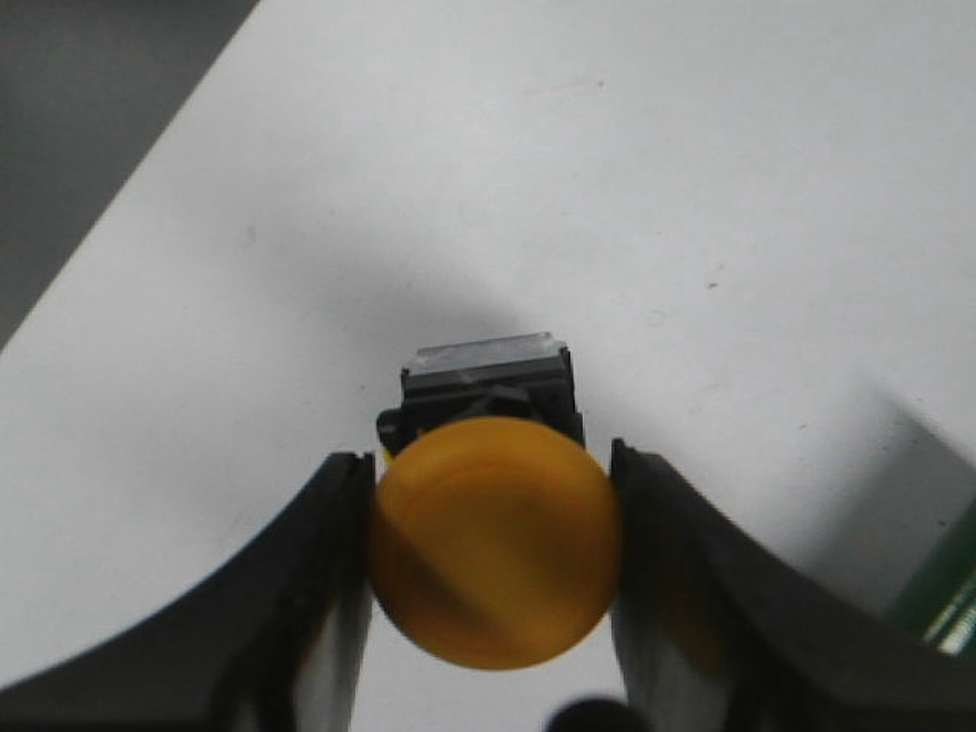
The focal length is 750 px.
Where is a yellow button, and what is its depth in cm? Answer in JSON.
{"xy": [496, 517], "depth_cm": 10.8}
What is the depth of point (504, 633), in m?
0.109
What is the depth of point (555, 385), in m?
0.132
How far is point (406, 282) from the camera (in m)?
0.227
